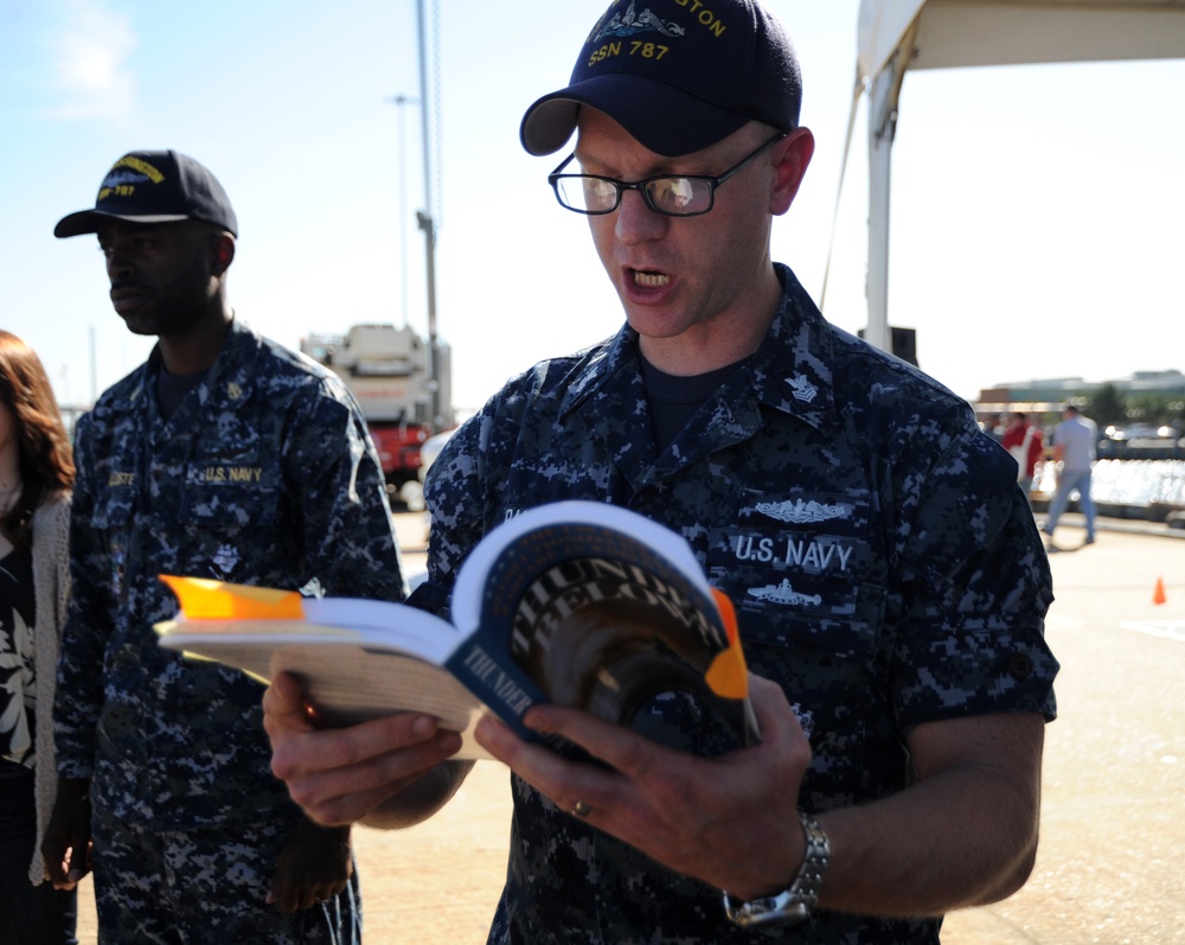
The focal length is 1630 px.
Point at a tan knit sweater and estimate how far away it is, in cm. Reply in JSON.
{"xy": [46, 649], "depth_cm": 244.8}
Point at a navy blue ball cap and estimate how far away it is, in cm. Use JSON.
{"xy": [155, 193], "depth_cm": 241.1}
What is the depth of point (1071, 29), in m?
3.09
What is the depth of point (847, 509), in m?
1.53
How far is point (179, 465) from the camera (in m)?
2.35
